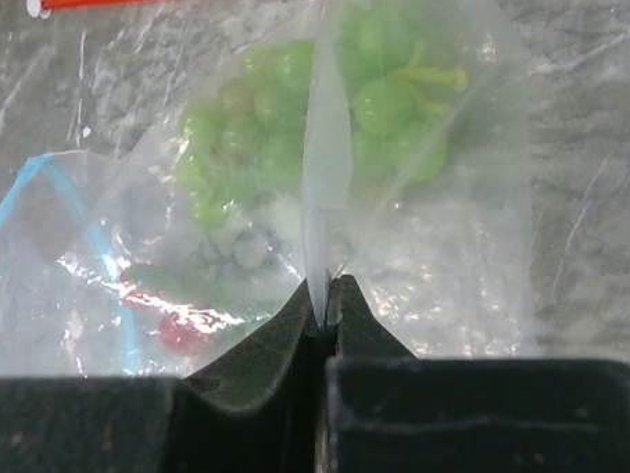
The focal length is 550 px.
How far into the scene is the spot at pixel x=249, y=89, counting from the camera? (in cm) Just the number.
25.2

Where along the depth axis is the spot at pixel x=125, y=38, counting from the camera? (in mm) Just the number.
318

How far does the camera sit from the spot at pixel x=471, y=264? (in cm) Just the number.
19.3

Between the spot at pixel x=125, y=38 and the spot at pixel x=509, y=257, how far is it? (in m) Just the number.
0.253

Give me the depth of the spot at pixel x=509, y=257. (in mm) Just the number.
184

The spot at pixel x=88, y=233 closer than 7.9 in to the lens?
No.

